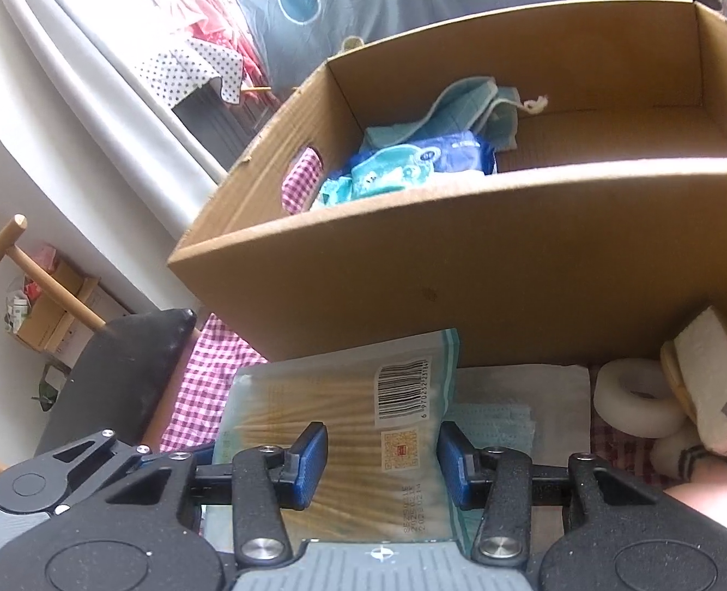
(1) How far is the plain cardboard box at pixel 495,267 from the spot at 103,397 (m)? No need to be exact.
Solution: 0.54
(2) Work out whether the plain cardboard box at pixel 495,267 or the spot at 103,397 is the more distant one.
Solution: spot at 103,397
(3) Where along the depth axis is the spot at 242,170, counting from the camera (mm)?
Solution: 248
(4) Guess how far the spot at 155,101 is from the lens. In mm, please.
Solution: 954
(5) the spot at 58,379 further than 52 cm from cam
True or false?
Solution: True
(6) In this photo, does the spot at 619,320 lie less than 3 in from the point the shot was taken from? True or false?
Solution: False
